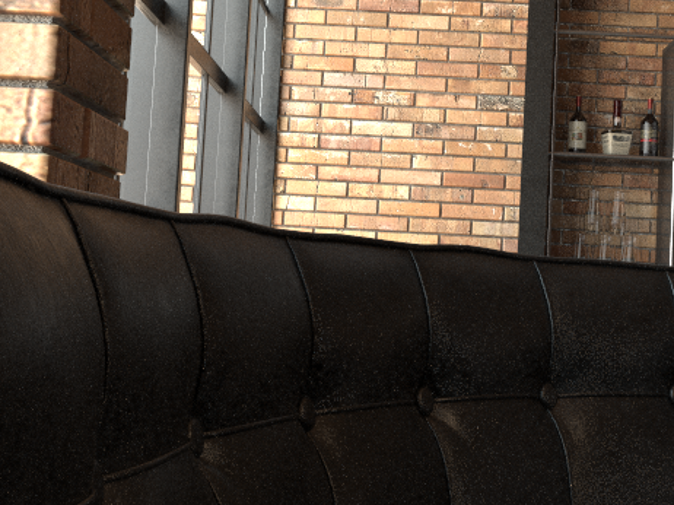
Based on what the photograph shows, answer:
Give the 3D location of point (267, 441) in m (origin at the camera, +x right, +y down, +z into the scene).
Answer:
(-0.04, 0.12, 0.83)

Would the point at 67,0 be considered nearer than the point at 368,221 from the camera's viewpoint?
Yes

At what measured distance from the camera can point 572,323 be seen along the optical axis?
1234 millimetres

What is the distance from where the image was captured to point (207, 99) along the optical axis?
438 centimetres

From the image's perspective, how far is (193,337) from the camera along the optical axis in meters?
0.73

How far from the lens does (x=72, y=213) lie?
0.59 meters

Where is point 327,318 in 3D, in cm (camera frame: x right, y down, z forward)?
(-1, 5, 95)

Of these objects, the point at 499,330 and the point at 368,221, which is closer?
the point at 499,330

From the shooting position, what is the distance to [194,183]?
13.8 ft

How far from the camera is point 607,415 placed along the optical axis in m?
1.24

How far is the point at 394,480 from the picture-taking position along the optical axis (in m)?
0.99

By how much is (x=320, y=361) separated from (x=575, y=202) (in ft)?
17.9

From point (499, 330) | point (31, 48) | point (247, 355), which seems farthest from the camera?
point (31, 48)

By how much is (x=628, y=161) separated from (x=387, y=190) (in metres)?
1.18

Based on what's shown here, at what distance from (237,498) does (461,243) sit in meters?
5.14

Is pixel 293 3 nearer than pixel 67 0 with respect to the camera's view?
No

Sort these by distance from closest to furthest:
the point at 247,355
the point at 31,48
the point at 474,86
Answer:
the point at 247,355, the point at 31,48, the point at 474,86

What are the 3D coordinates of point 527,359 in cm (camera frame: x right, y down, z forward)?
(17, 10, 118)

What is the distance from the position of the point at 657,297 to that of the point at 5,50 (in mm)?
956

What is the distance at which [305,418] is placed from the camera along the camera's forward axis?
3.05 feet

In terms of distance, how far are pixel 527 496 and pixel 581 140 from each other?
5067 mm

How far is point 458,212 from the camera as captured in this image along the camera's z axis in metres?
5.88

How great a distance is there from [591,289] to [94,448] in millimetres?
807
